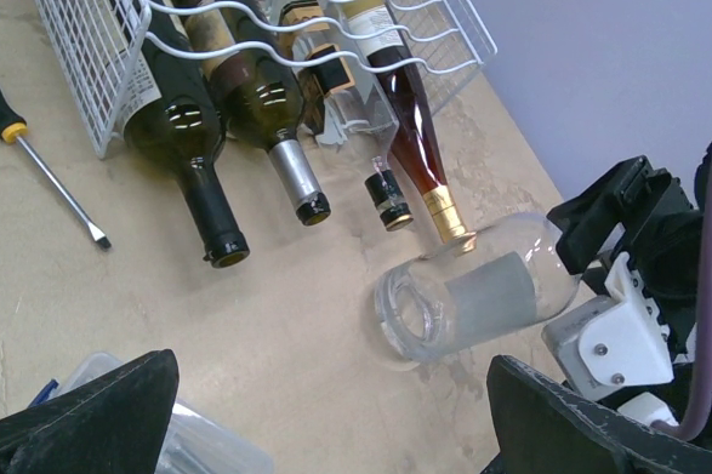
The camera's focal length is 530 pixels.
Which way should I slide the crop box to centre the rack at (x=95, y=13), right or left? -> left
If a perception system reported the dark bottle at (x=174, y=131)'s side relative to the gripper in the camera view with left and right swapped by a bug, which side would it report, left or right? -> right
